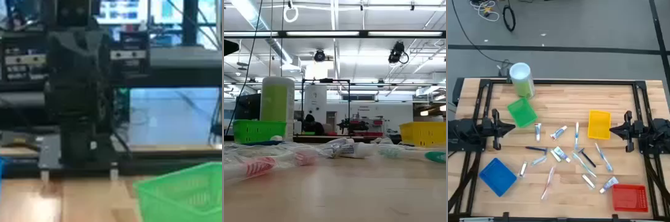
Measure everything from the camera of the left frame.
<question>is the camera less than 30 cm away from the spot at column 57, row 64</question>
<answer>no</answer>
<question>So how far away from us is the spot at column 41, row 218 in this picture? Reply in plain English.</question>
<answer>60 cm or so.</answer>
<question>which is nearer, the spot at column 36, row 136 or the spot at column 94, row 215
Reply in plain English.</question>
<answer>The spot at column 94, row 215, it seems.</answer>
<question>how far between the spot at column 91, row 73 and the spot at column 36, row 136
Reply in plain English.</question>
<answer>Close to 51 cm.</answer>
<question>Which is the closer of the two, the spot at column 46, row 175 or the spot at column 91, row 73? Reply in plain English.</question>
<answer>The spot at column 91, row 73 is nearer the lens.</answer>
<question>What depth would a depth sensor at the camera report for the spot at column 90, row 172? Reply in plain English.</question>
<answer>Around 75 cm.</answer>
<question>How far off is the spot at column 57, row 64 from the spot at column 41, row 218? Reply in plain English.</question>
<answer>roughly 19 cm</answer>
